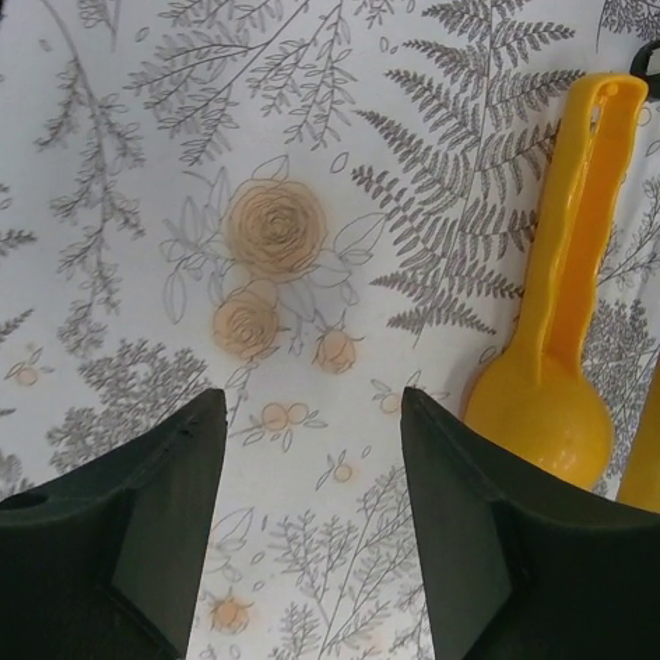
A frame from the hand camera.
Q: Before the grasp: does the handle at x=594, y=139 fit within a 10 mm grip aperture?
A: No.
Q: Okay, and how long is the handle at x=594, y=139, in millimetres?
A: 115 mm.
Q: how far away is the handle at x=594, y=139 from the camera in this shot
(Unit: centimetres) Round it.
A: 20 cm.
